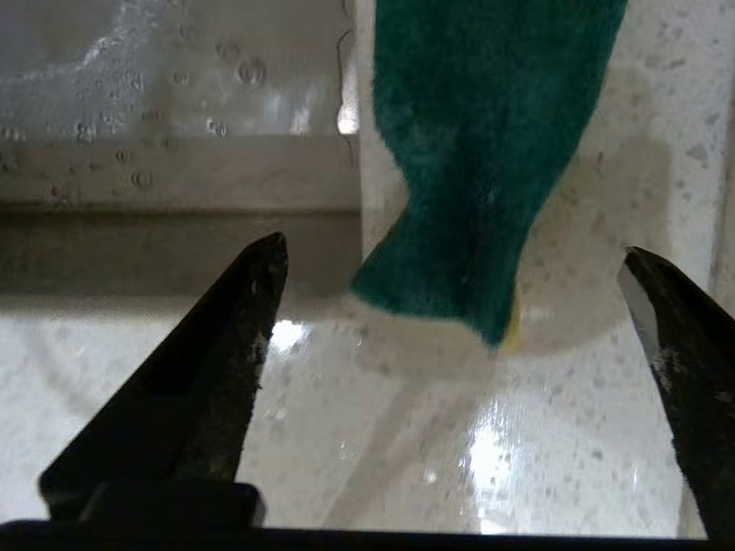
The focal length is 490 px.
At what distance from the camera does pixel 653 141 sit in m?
0.145

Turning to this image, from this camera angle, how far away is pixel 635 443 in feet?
0.543

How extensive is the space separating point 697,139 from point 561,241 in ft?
0.169

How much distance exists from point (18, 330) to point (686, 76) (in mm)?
225

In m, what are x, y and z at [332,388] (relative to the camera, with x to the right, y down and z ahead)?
(-0.011, 0.038, 0.167)

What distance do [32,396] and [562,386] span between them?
0.177 metres

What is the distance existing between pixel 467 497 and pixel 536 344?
0.202ft

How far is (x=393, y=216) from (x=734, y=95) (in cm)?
10.9

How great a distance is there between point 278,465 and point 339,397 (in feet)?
0.110

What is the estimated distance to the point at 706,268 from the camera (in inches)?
5.92

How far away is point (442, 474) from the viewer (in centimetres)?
17.2

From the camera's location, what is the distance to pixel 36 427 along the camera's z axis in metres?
0.176

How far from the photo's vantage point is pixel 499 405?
0.543ft

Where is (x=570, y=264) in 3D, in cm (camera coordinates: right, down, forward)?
(6.6, -0.4, 15.5)

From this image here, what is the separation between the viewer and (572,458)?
0.168 m

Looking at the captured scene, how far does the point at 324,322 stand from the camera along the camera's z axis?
0.537ft

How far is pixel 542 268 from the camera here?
0.156 metres

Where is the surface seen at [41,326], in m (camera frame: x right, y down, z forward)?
(-0.105, 0.017, 0.170)
